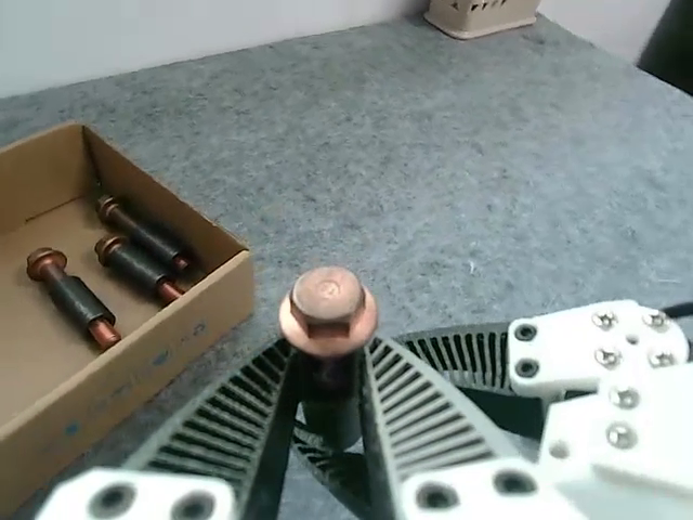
In a horizontally flipped copy of this photo, which side of the copper-headed bolt at (47, 264) would the copper hex-head bolt at (328, 313) be on: right or left? left
When the copper hex-head bolt at (328, 313) is pulled away from the copper-headed bolt at (47, 264), which side of the copper hex-head bolt at (328, 313) goes last, left or right? left
Would cropping away the left half of this picture keep the part of the cardboard box at (66, 392) in view? no
First claim: the copper hex-head bolt at (328, 313) is closer to the camera than the copper-headed bolt at (47, 264). Second claim: the copper-headed bolt at (47, 264) is closer to the camera than the copper hex-head bolt at (328, 313). Which should be accepted, the first claim or the second claim? the first claim
